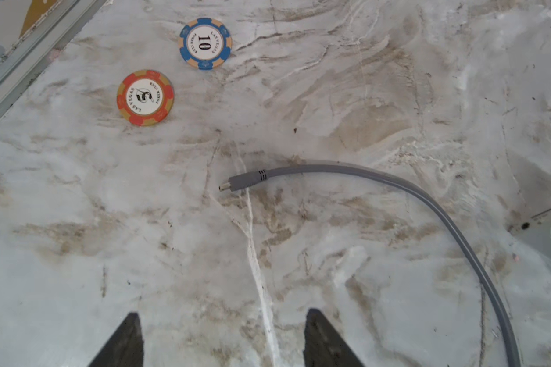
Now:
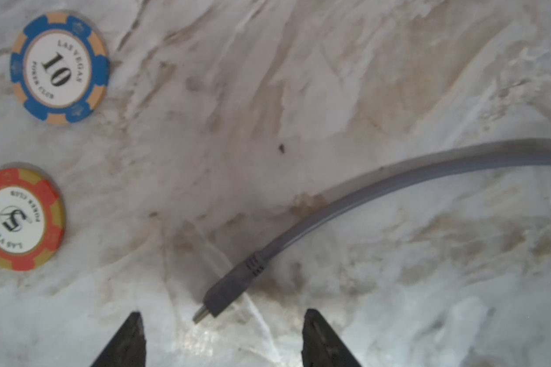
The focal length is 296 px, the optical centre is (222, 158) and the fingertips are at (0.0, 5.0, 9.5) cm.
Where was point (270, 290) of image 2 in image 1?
[261, 197]
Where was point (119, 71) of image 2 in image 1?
[232, 59]
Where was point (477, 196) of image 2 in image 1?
[377, 196]
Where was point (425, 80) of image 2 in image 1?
[369, 133]
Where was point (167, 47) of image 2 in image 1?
[260, 61]
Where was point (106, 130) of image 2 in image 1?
[213, 80]
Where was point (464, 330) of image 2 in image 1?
[352, 263]
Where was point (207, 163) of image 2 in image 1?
[256, 120]
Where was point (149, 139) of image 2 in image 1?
[233, 95]
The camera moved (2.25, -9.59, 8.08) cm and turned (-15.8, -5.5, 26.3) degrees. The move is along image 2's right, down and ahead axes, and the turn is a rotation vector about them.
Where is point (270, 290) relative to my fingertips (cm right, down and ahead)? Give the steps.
Match in image 1: (261, 197)
Lens distortion: small
Without the rotation = (261, 197) rotated by (15.8, 5.5, -26.3) degrees = (285, 89)
Shift in y = 89 - 290 = -201 px
Pixels from centre = 89 - 158 = -69 px
Depth = (focal length · move down - pixels from centre · move ahead) / shift = (296 · (-9.59) - (-69) · 8.08) / (-201) = (-2838.64 - (-557.52)) / (-201) = -2281.12 / (-201) = 11.3 cm
Right of the camera ≈ 1.9 cm
Down from the camera ≈ 4.7 cm
From the fingertips = (right, down, depth) - fingertips = (1.9, 4.7, 11.3) - (0.0, 5.0, 9.5) = (1.9, -0.3, 1.8) cm
Between the fingers? no
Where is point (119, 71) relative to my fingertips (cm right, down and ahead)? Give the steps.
Match in image 1: (232, 59)
Lens distortion: small
Without the rotation = (232, 59) rotated by (15.8, 5.5, -26.3) degrees = (191, -41)
Shift in y = -41 - 71 = -112 px
Pixels from centre = -41 - 158 = -199 px
Depth = (focal length · move down - pixels from centre · move ahead) / shift = (296 · (-9.59) - (-199) · 8.08) / (-112) = (-2838.64 - (-1607.92)) / (-112) = -1230.72 / (-112) = 11.0 cm
Right of the camera ≈ -3.8 cm
Down from the camera ≈ -3.0 cm
From the fingertips = (right, down, depth) - fingertips = (-3.8, -3.0, 11.0) - (0.0, 5.0, 9.5) = (-3.8, -8.0, 1.5) cm
Between the fingers? no
